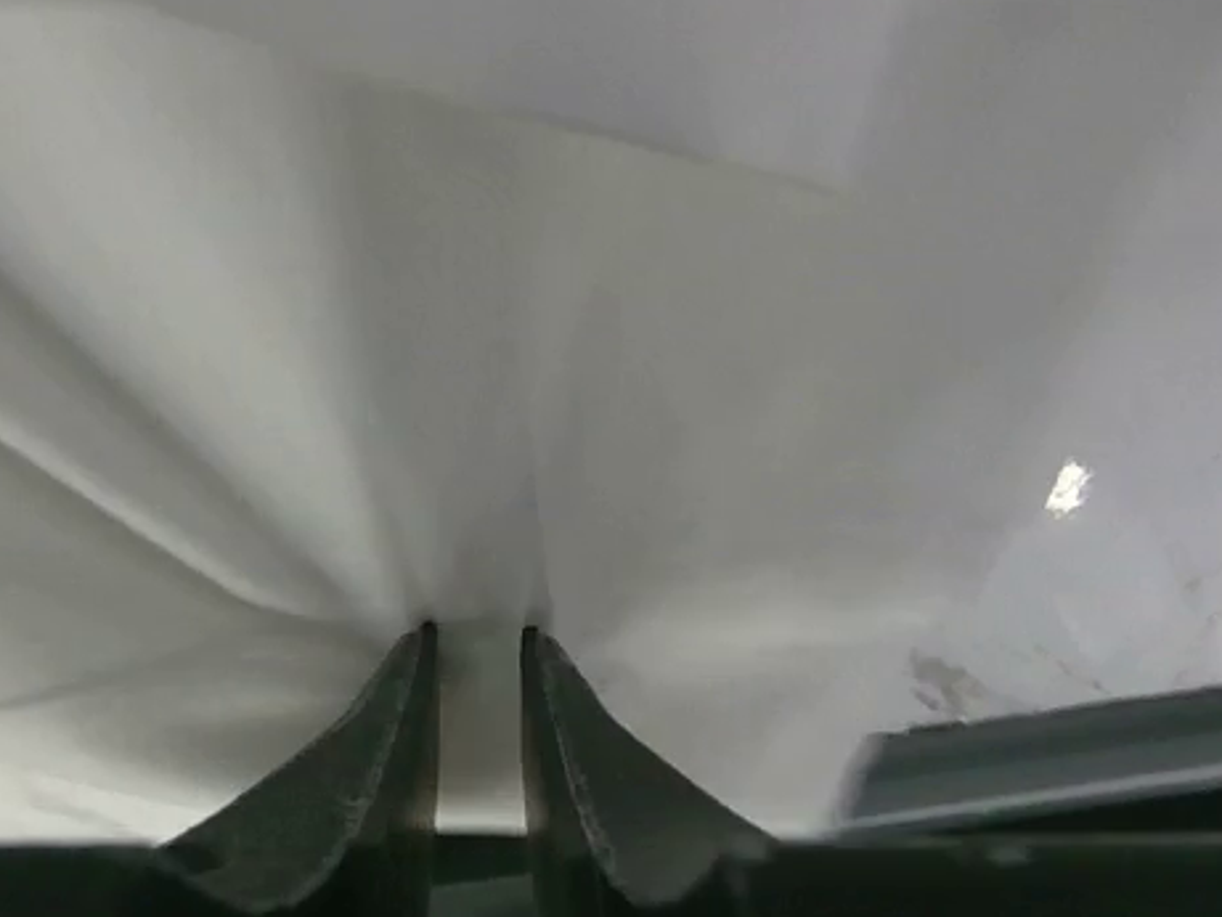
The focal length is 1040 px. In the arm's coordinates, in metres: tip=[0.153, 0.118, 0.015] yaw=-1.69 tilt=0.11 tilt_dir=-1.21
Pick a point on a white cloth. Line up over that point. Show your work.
White cloth: pixel (120, 361)
Going straight down, the gripper lands at: (473, 617)
Offset right in the image ≈ -0.039 m
Offset up in the image ≈ 0.051 m
Image right, in the arm's axes = (cos(yaw), sin(yaw)) = (cos(-1.69), sin(-1.69)) = (-0.119, -0.993)
Image up, in the arm's axes = (-sin(yaw), cos(yaw)) = (0.993, -0.119)
Move = offset right * image right + offset up * image up = -0.039 * (-0.119, -0.993) + 0.051 * (0.993, -0.119) = (0.055, 0.033) m
Goal = tip + move = (0.153, 0.118) + (0.055, 0.033) = (0.208, 0.151) m
Distance to move = sqrt(0.055^2 + 0.033^2) = 0.064 m
Already lined up (within 0.02 m)? 0.064 >= 0.02, so no
